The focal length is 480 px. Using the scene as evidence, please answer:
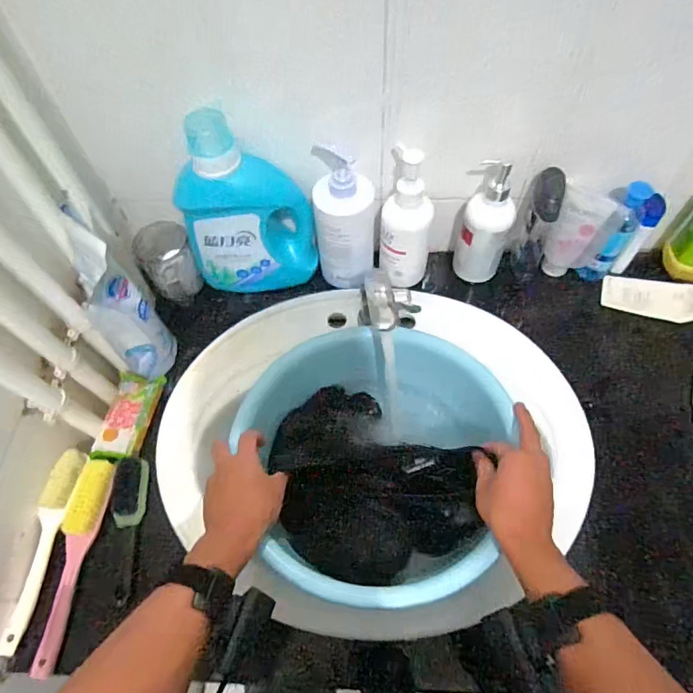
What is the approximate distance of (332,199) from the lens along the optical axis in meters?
0.623

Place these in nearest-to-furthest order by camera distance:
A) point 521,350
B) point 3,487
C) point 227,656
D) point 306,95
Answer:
point 227,656
point 3,487
point 306,95
point 521,350

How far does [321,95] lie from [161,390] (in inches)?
17.41

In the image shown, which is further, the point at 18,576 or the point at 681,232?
the point at 681,232

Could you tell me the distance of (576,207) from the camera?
0.645 meters

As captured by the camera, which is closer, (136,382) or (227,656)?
(227,656)

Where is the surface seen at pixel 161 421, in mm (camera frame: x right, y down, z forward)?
(-247, 100, 634)

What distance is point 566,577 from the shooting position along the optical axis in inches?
16.06

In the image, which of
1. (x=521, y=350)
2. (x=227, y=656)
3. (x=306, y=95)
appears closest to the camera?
(x=227, y=656)

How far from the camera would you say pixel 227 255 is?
2.220 feet

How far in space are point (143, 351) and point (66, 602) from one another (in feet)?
0.987

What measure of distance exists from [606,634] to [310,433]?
15.08 inches

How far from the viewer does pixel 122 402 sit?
0.637m

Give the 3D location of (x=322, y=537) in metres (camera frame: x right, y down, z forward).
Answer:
(-0.029, 0.227, 0.566)

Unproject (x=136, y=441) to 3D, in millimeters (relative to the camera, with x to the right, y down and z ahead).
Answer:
(-275, 125, 622)

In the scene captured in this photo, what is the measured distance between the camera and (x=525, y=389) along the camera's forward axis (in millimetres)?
651

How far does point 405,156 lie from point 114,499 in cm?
55.0

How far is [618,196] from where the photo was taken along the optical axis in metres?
0.635

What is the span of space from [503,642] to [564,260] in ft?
1.710

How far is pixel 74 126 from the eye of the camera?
25.37 inches

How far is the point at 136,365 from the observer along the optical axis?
2.076ft

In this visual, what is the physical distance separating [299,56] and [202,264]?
30.3 cm

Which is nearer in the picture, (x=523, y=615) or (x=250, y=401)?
(x=523, y=615)
